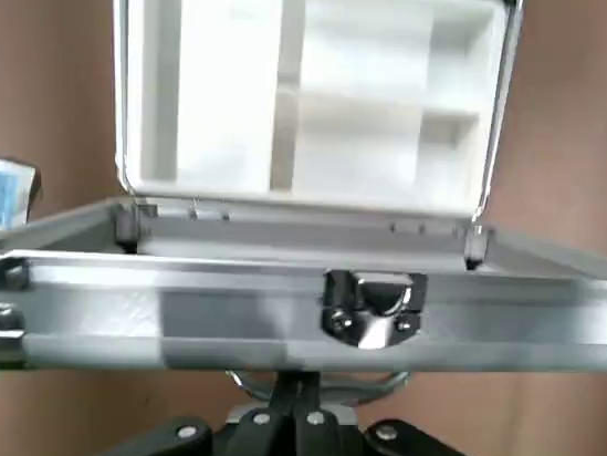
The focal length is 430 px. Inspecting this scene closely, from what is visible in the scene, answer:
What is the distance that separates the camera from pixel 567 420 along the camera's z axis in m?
0.502

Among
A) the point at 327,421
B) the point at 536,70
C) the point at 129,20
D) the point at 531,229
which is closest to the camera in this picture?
the point at 327,421

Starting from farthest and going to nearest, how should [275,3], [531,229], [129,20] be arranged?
[531,229] → [275,3] → [129,20]

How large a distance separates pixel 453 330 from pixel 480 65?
0.775ft

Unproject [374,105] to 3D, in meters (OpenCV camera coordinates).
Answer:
(0.050, -0.086, 0.304)

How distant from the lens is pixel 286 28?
11.29 inches

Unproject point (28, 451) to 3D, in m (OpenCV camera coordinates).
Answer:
(-0.283, 0.229, 0.443)

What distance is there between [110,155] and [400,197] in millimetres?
253

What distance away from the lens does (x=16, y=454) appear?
17.40 inches

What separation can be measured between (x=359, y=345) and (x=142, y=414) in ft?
1.354

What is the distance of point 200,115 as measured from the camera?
0.292m

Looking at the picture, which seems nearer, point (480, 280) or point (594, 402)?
point (480, 280)

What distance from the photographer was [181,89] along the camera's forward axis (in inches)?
11.31

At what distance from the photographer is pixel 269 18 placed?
283 mm

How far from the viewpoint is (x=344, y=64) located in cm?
29.4

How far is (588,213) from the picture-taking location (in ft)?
1.440

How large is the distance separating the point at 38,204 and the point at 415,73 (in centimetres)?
33.4

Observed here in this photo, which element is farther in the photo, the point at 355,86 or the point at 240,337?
the point at 355,86

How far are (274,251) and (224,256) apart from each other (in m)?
0.032

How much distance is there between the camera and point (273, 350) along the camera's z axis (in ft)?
0.380

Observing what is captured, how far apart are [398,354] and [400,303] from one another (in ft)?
0.050

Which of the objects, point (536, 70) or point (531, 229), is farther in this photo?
point (531, 229)

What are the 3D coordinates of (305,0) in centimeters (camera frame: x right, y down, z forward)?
(0.2, -14.7, 28.2)
